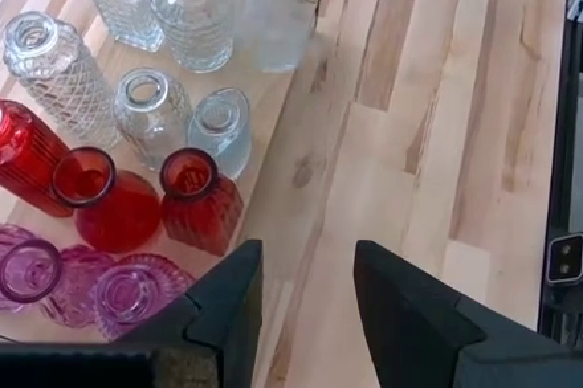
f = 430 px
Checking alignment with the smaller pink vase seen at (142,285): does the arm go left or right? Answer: left
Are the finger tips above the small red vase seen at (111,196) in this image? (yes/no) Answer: No
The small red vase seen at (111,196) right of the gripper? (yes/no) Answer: No
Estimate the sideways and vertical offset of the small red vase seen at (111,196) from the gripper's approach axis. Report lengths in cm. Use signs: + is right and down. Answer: -12.7, 5.6
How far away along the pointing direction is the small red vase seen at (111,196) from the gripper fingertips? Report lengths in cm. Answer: 18.5
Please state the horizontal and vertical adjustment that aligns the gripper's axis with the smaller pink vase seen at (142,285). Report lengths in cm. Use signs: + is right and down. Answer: -8.6, 8.0
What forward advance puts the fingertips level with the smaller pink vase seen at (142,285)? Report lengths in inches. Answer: 4.4
